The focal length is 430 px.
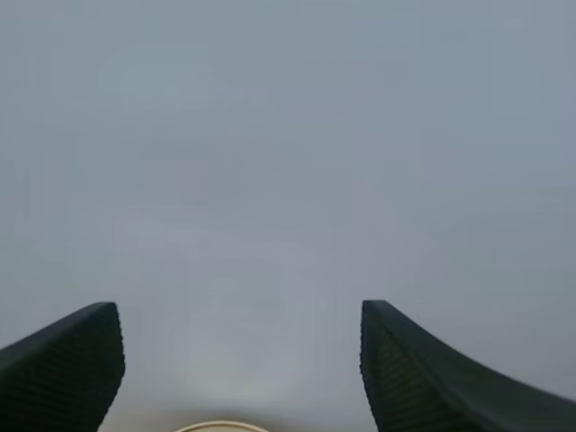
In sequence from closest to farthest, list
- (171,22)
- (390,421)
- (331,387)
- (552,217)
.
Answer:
(390,421)
(171,22)
(552,217)
(331,387)

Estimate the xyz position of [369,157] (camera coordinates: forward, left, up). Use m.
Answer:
(0.196, -0.037, 0.027)

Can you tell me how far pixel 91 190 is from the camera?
0.22 metres

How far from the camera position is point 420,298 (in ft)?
0.84

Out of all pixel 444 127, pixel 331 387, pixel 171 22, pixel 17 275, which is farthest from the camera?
pixel 331 387

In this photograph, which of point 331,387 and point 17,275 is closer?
point 17,275

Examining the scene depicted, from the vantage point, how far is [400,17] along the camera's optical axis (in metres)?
0.16

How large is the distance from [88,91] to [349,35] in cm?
11.1

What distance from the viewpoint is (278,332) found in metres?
0.28

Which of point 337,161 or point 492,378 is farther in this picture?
point 337,161

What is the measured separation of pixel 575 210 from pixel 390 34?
0.13m

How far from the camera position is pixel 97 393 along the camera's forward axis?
0.10 m

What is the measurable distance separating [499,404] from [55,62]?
19.1 cm

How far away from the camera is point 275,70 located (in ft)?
0.57

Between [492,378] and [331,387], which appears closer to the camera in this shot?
[492,378]

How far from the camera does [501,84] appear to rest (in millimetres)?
172

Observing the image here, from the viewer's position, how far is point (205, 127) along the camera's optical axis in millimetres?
190

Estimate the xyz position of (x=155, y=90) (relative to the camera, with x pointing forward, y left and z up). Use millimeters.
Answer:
(180, 56, 53)

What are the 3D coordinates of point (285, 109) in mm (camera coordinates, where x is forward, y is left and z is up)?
(183, 1, 45)

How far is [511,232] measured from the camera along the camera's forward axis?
0.725 ft

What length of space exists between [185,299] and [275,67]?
16.0 centimetres

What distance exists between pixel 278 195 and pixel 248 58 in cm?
6.9
